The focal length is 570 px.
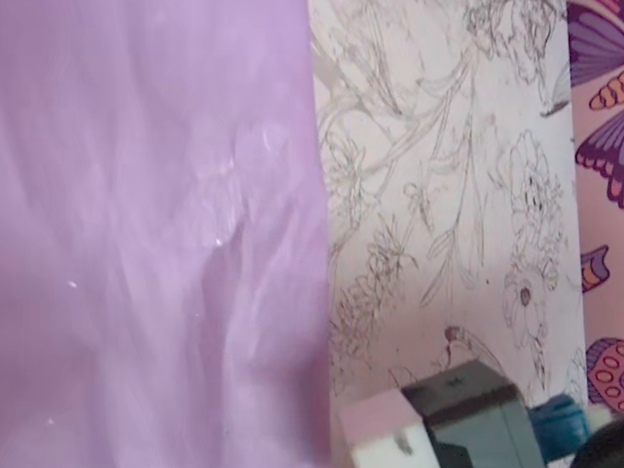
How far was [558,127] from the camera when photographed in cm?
60.6

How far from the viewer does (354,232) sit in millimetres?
296

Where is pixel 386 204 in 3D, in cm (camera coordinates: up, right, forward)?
(1.3, 3.6, 32.5)

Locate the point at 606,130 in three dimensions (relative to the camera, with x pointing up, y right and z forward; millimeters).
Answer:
(95, 298, 689)

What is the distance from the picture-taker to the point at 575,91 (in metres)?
0.71

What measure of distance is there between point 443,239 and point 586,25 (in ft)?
1.42

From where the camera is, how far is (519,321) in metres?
0.48

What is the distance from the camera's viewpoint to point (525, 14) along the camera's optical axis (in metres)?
0.55

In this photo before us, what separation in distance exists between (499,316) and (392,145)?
17.7 cm

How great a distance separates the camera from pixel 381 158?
32.5 centimetres

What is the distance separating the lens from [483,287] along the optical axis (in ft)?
1.40

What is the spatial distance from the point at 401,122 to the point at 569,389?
35.5 centimetres

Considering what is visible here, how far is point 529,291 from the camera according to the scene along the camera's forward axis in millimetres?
505

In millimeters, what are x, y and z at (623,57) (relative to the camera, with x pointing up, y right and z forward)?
(162, 307, 684)

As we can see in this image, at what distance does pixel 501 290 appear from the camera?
45.7cm

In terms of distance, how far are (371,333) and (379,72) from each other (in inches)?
5.16
